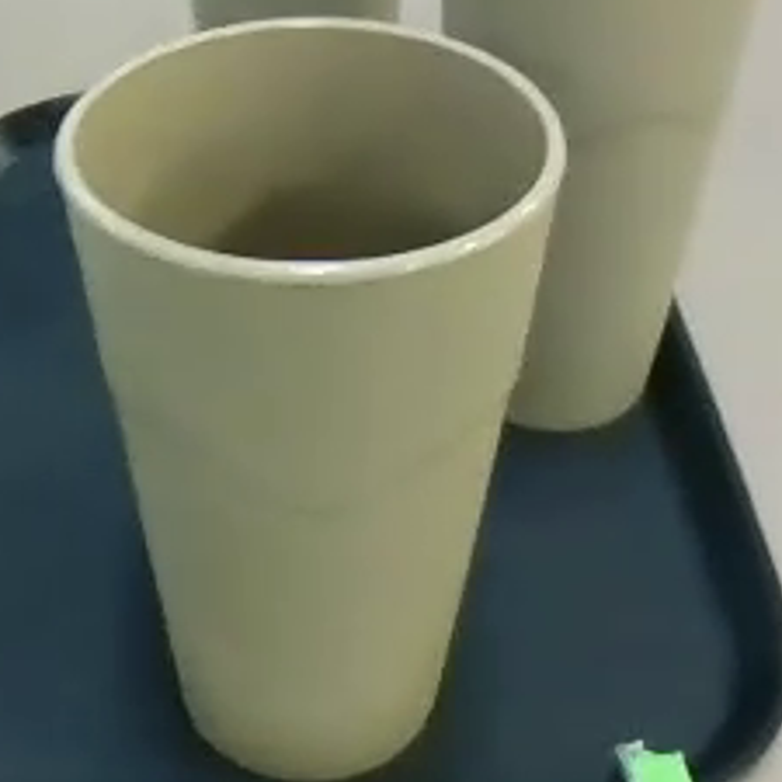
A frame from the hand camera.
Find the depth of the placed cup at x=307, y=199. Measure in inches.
10.4 in
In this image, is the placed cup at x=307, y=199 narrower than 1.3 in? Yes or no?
no
